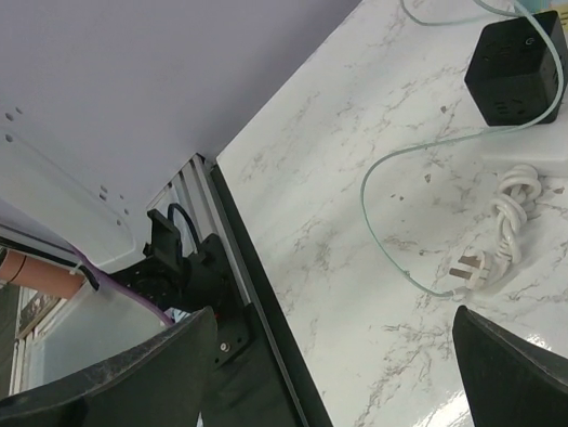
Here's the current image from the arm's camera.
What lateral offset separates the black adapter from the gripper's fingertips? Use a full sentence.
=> For the fingers to line up with the black adapter, the hand should shift 13.3 cm right.
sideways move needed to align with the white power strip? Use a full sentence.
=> The lateral move that lines the hand up with the white power strip is 17.6 cm right.
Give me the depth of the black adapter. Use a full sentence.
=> The depth of the black adapter is 31.4 cm.
